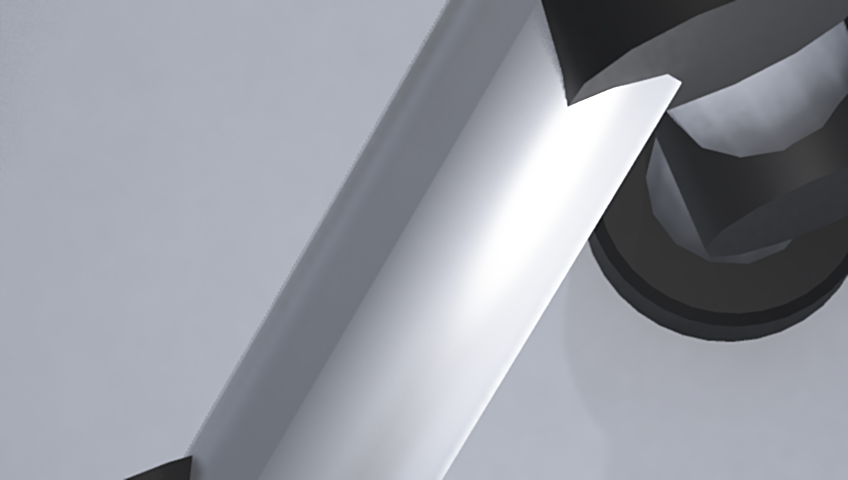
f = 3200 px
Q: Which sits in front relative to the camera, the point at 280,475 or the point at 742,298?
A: The point at 280,475
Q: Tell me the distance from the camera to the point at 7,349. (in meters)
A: 1.18 m
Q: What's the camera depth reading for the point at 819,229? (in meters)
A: 1.15 m
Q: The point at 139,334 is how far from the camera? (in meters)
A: 1.18 m
